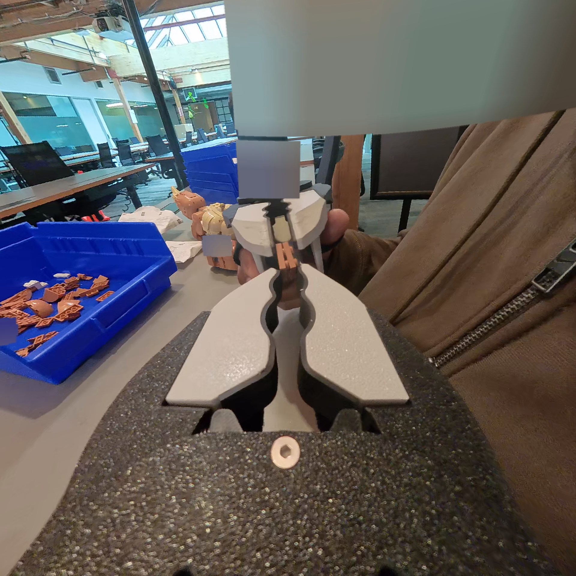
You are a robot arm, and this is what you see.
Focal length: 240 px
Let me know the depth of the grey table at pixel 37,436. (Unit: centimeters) 21.4 cm
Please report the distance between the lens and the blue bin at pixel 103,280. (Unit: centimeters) 41.4 cm
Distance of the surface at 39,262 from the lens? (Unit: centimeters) 44.2 cm
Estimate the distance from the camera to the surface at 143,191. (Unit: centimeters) 482.8 cm
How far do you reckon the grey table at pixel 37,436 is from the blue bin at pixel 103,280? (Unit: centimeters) 26.4 cm
